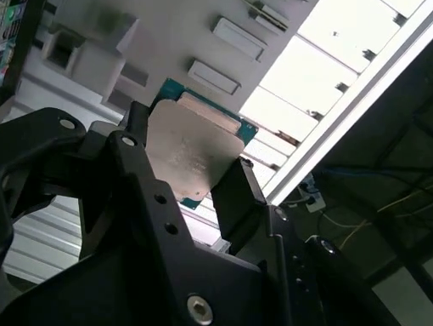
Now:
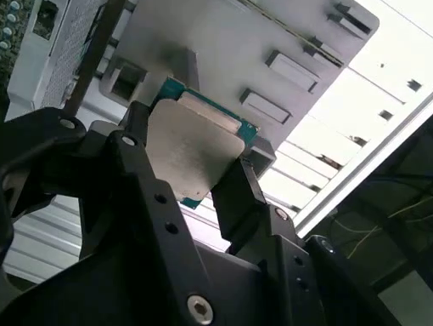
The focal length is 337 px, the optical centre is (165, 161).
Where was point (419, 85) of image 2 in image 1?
[374, 55]
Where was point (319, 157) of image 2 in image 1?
[276, 133]
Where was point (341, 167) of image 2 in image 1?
[299, 143]
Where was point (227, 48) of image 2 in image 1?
[169, 13]
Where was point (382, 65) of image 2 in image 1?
[335, 34]
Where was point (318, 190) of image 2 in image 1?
[278, 168]
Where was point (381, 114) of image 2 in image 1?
[338, 87]
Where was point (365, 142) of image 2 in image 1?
[322, 117]
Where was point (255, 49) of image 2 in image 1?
[198, 14]
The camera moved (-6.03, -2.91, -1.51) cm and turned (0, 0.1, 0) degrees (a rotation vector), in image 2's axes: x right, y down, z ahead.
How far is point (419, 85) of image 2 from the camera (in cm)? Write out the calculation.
Same point in image 1: (374, 55)
Lens distortion: too large to triangulate
Estimated depth ~ 36.5 cm
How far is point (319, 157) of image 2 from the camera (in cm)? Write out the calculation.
Same point in image 1: (276, 133)
Lens distortion: small
With the camera's turn undone = (276, 133) rotated by (0, -0.1, 0) degrees = (275, 133)
Shift in x = 275 - 319 = -44 px
Pixels from centre = 275 - 165 = 110 px
Depth = (focal length * move right - pixels from centre * move ahead) / shift = (337 * (-6.03) - 110 * (-1.51)) / (-44) = (-2032.11 - (-166.1)) / (-44) = -1866.01 / (-44) = 42.4 cm
